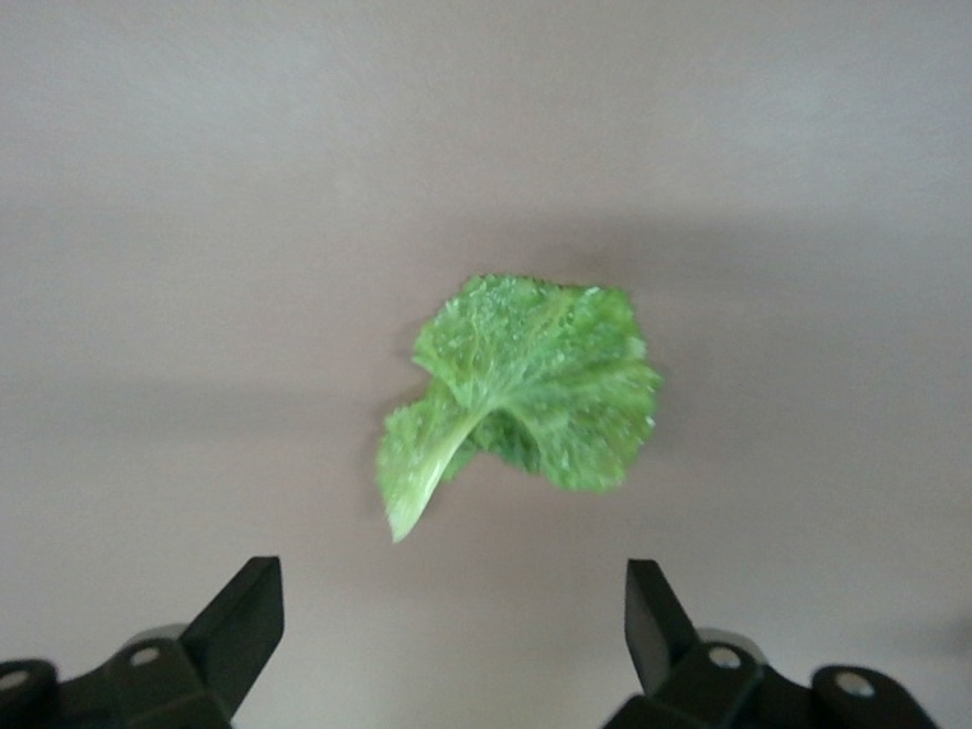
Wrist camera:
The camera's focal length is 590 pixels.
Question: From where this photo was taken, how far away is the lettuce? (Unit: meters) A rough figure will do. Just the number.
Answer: 0.31

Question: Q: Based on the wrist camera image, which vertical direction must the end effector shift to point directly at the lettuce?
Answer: up

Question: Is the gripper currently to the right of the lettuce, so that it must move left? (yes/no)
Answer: No

